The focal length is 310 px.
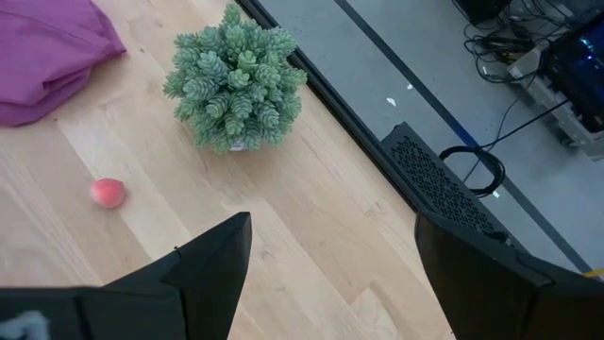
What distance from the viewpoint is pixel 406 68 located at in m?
1.71

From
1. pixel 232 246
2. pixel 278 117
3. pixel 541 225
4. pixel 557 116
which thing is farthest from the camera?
pixel 557 116

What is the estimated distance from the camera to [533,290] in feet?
0.19

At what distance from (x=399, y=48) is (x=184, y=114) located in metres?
1.70

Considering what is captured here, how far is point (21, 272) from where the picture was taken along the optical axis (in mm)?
309

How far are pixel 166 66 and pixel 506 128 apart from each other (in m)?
1.87

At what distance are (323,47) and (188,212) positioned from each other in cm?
145.2

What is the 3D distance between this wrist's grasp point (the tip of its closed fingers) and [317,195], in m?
0.31

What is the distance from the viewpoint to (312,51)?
159.0cm

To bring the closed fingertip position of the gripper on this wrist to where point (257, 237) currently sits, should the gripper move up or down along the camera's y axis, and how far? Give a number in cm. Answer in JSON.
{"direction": "down", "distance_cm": 6.2}

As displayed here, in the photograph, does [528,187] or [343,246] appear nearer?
[343,246]

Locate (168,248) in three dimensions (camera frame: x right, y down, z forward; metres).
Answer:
(-0.156, 0.087, 0.351)

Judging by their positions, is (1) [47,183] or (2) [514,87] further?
(2) [514,87]

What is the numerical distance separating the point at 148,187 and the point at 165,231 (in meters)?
0.06

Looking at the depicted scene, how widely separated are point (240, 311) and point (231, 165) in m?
0.18

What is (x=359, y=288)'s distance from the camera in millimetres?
389

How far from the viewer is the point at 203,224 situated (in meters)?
0.37

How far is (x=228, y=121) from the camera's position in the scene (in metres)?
0.31

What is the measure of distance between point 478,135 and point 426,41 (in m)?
0.65

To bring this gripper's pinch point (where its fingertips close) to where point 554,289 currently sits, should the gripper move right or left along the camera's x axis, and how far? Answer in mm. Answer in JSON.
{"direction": "right", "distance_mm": 36}

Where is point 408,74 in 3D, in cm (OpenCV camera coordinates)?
(57.1, -54.5, 170.0)

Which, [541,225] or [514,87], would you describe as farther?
[514,87]

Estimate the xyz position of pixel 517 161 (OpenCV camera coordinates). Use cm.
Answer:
(116.4, -6.3, 167.1)

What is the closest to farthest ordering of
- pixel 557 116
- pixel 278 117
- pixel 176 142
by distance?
1. pixel 278 117
2. pixel 176 142
3. pixel 557 116

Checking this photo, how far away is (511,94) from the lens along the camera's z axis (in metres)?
1.84

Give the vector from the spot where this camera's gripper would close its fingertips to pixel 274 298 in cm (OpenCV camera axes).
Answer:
(-4.7, 13.0, 25.1)

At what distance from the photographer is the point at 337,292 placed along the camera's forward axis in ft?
1.25
